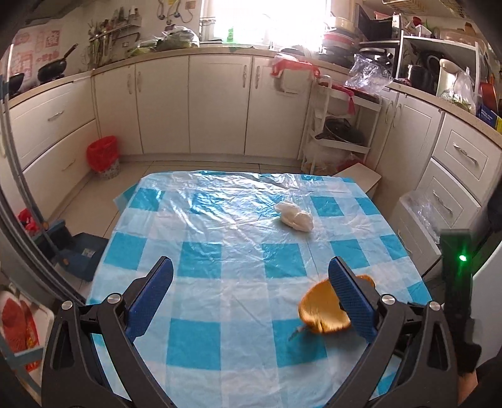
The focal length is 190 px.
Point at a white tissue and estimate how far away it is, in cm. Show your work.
Position in the image: (293, 217)
Opposite edges: (275, 204), (312, 227)
Apparent span = √((312 - 275)² + (227 - 204)²) = 44 px
Physical span ≈ 6.9 cm
Depth = focal length × physical span / apparent span = 190 × 6.9 / 44 = 29.8 cm
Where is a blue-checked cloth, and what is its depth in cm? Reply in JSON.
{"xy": [215, 345], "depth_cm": 15.3}
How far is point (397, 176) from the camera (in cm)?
74.9
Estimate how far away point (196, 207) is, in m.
0.308
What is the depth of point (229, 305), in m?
0.191
